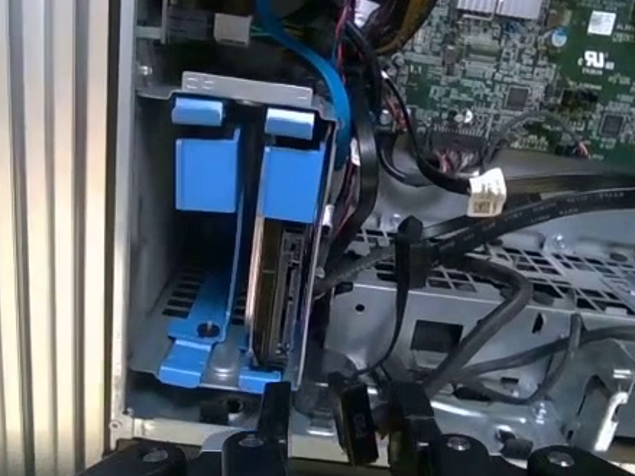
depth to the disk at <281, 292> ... 22.3 cm
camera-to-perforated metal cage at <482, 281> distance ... 30.1 cm
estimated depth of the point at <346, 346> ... 28.9 cm
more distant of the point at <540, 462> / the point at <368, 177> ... the point at <368, 177>
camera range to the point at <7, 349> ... 39.5 cm
